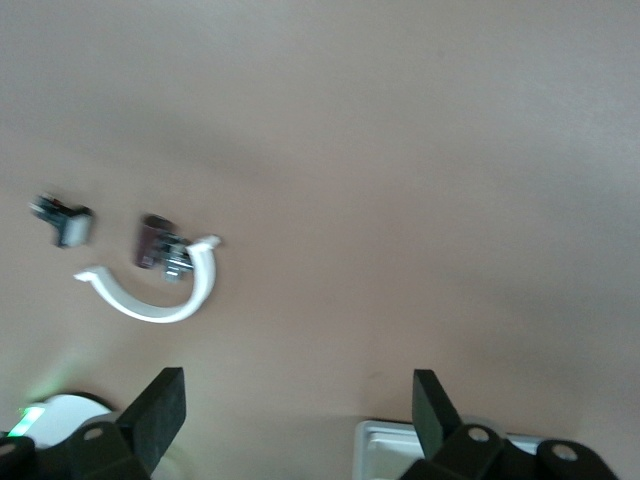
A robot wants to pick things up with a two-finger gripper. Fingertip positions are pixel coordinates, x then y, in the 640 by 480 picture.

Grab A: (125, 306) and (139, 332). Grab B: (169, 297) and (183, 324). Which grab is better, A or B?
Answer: B

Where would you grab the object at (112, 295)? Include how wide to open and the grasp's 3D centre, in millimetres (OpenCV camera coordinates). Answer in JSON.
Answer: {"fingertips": [[171, 300], [181, 321]], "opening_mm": 34, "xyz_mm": [-194, 88, 511]}

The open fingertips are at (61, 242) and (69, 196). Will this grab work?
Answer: Yes

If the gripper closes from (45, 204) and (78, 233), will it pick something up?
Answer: No

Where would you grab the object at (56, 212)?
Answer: [[34, 192], [87, 244]]

